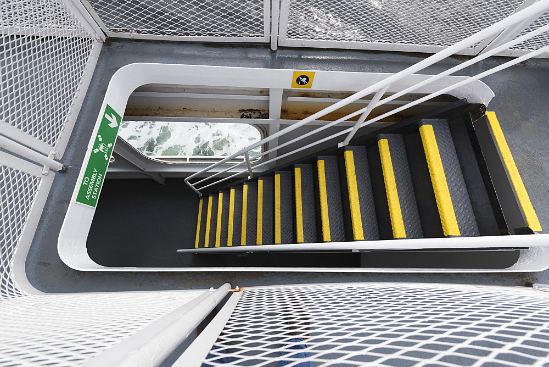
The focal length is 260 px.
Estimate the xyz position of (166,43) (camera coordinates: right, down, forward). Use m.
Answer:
(-0.87, -1.13, 2.09)

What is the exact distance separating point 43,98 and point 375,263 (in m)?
3.11

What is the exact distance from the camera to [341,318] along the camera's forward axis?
2.43 ft

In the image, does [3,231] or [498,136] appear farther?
[498,136]

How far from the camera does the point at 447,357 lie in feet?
4.19

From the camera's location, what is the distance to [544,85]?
2.25m

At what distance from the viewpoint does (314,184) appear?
9.80ft

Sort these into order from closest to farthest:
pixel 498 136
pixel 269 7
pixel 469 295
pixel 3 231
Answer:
pixel 469 295 → pixel 3 231 → pixel 269 7 → pixel 498 136

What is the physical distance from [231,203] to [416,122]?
8.71 feet

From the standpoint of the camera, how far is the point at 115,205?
4.37 meters

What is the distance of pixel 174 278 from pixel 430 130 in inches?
88.8

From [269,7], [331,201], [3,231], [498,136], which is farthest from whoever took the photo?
[331,201]

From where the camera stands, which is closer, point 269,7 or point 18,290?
point 18,290

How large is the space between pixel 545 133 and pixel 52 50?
3.71 meters

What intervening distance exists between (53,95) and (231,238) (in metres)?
2.55

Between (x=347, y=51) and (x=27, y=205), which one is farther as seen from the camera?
(x=347, y=51)

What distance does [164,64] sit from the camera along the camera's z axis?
6.66 ft

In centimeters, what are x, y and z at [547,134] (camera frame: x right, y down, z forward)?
(226, -41, 215)

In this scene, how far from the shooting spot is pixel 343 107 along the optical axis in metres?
2.87

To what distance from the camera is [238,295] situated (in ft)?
4.21

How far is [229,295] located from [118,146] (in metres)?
2.91

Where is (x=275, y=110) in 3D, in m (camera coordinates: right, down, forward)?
(0.01, -0.76, 2.71)

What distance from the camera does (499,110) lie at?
2.21m
